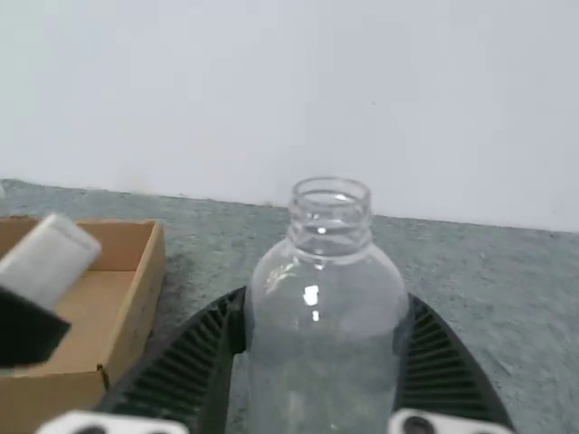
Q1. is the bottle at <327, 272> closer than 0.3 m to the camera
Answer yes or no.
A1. yes

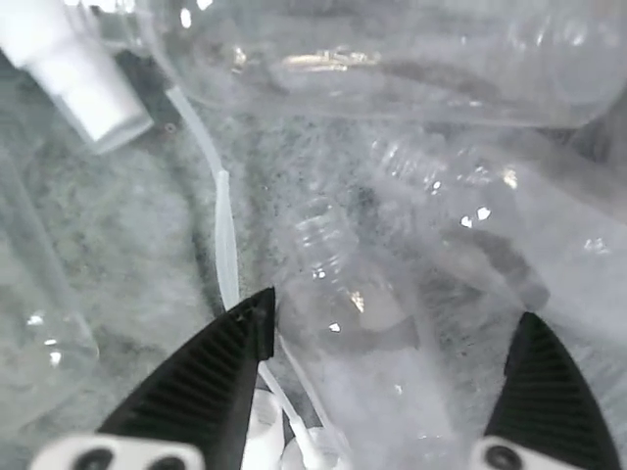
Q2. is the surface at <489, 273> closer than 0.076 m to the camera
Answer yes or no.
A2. no

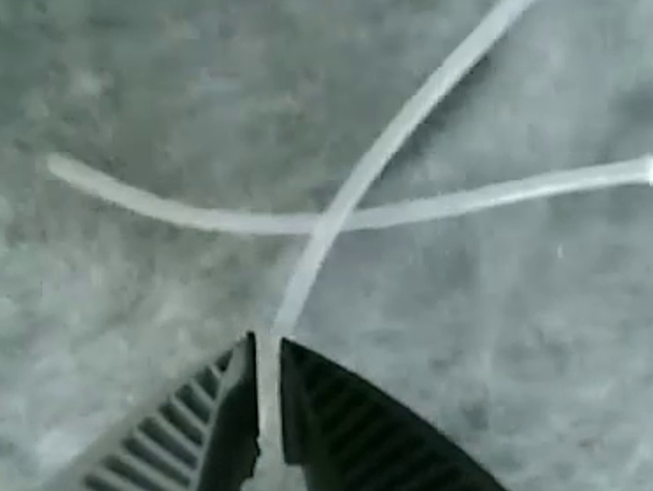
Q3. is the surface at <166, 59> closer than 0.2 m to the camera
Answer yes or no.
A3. yes

